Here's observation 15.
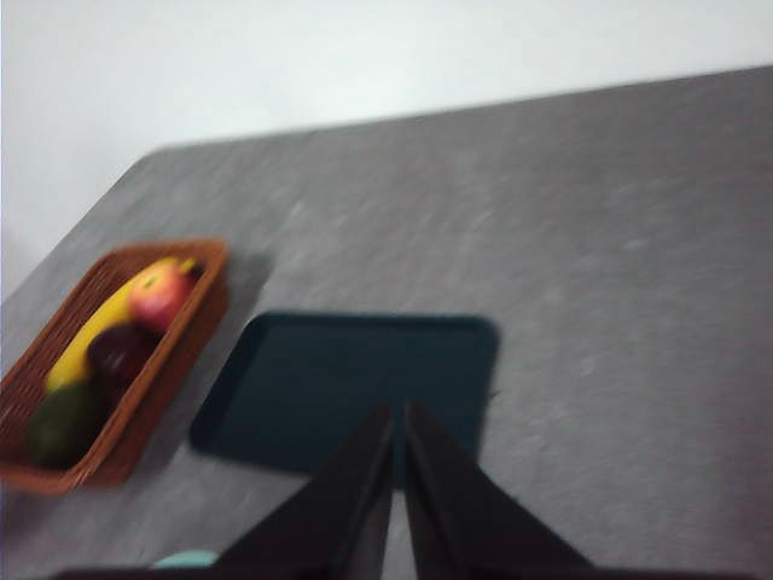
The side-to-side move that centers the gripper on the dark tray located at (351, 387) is 39 millimetres left.
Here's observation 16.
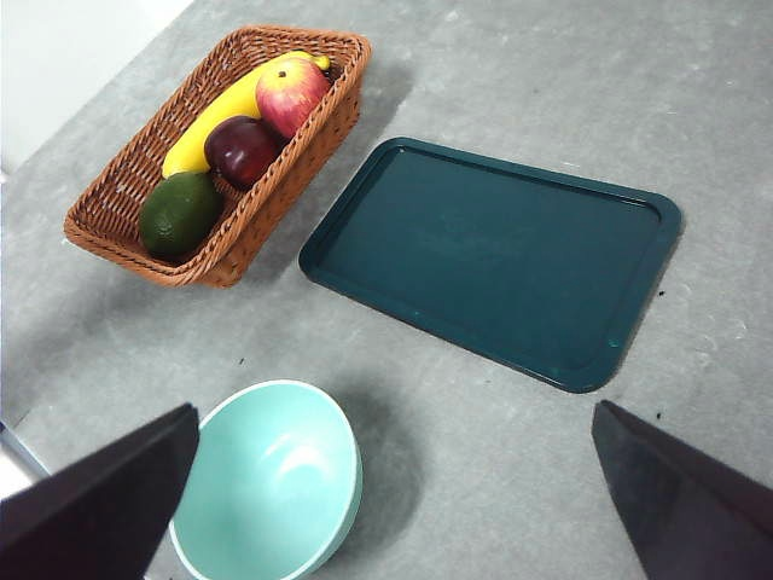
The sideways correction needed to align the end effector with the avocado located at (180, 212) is 186 millimetres left.
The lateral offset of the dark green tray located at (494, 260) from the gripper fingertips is 75 millimetres right.
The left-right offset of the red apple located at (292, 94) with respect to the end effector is 92 millimetres left.
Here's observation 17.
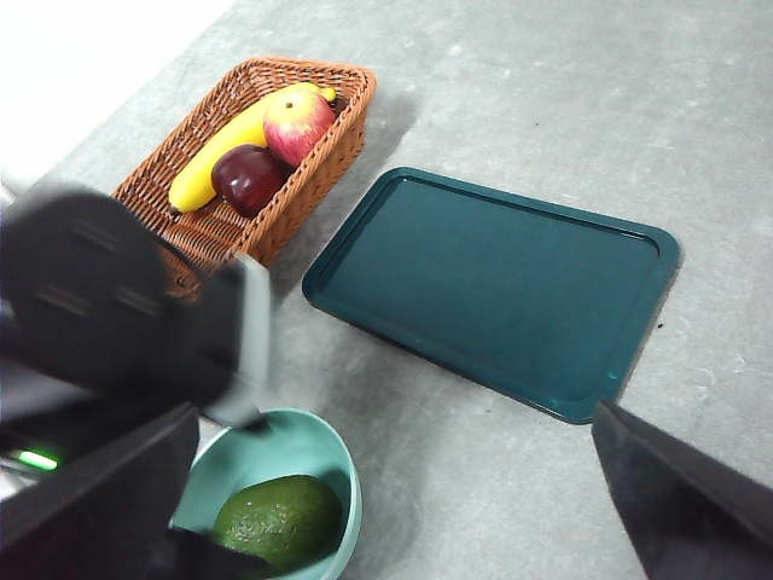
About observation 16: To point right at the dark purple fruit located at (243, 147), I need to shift 136 millimetres left and 13 millimetres up.
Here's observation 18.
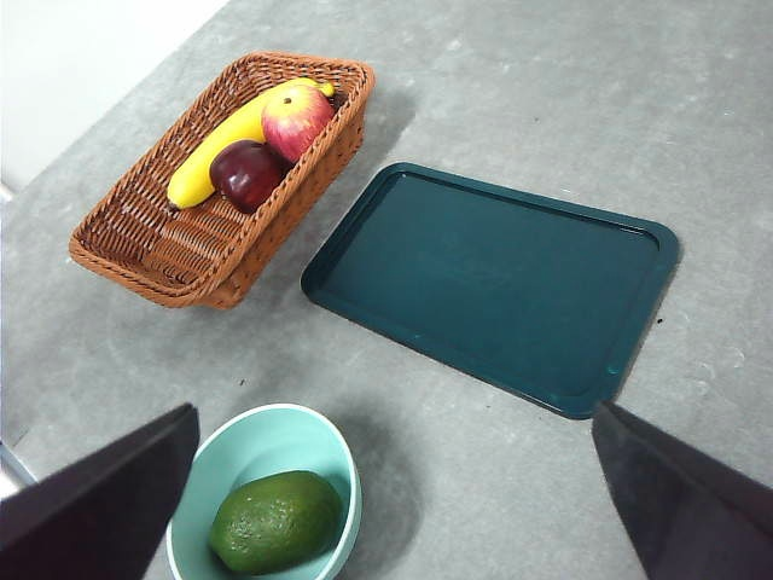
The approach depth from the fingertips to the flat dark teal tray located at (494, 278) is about 292 millimetres.
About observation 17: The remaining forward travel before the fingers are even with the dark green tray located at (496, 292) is 283 millimetres.
